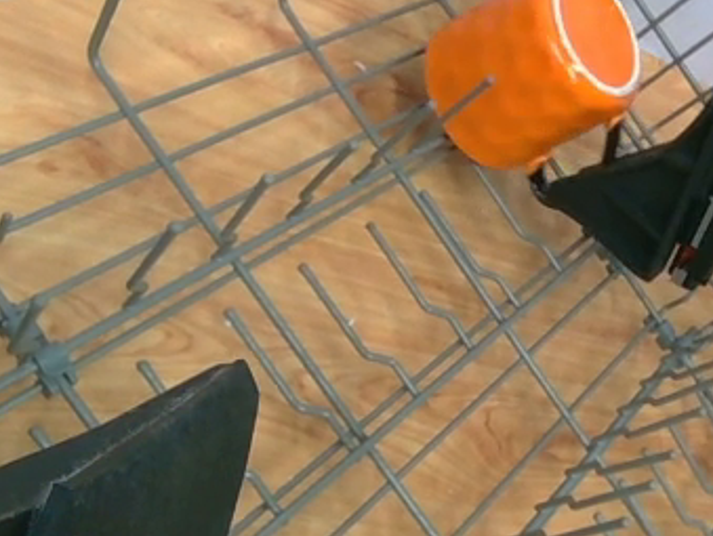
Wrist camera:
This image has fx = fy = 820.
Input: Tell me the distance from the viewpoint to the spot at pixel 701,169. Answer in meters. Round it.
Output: approximately 0.36 meters
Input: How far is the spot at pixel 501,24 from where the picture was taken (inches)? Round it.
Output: approximately 16 inches
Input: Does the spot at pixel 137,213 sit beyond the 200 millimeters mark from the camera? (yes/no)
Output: yes
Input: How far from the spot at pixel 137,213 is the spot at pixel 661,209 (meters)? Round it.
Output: approximately 0.25 meters
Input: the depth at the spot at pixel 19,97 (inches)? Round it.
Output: approximately 15 inches
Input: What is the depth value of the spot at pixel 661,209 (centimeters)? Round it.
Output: approximately 39 centimeters
